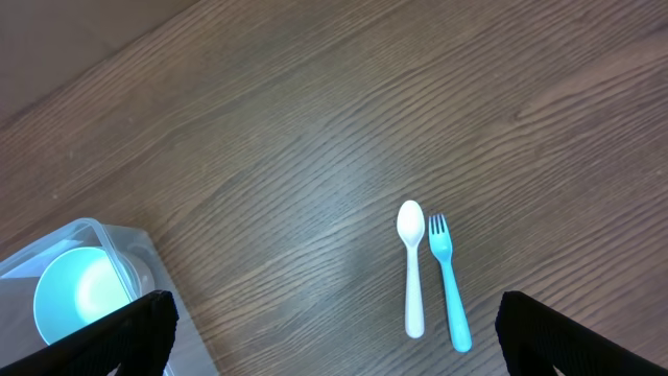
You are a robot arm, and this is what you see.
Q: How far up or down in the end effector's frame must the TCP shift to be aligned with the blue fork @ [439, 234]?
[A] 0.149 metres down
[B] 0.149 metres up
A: A
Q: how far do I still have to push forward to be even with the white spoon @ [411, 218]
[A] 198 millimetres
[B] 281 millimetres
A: B
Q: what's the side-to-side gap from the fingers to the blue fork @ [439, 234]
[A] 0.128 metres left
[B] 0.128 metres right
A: B
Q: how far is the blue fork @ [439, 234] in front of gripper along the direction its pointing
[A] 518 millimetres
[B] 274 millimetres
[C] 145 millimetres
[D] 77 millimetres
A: B
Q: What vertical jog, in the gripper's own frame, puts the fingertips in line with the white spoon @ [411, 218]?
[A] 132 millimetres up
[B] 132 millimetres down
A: B
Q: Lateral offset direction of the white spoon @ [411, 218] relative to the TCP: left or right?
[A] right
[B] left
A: A
